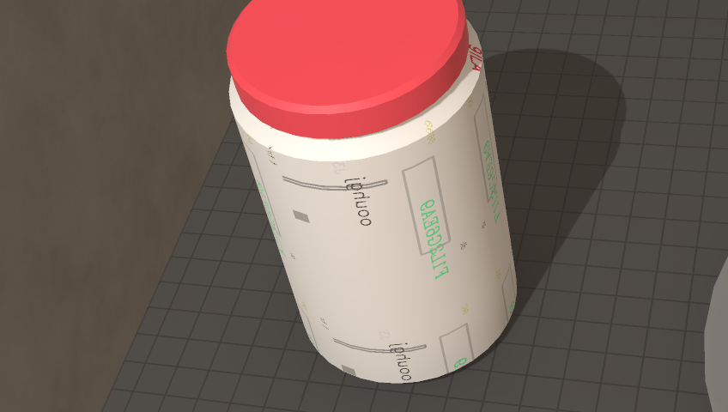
1. How far away from the viewer does the jar at column 378, row 178 sit? Give it in centimeters. A rough figure will do.
approximately 47 cm
2. How far away from the viewer does the spot at pixel column 574, row 155 sit? Give it in centimeters. A rough figure will do.
approximately 62 cm
3. How far away from the viewer does the spot at pixel column 35, row 183 sit? Give it in centimeters. A rough figure will do.
approximately 70 cm
4. How far away from the viewer does the spot at pixel column 416, row 106 sit? Give it in centimeters. A rough figure will do.
approximately 46 cm
5. How far away from the viewer does the spot at pixel column 611, row 225 sit? Give it in centimeters. A rough figure will do.
approximately 59 cm
6. How far away from the viewer does the spot at pixel column 379, row 124 sit? Give it in centimeters. A rough figure will do.
approximately 45 cm
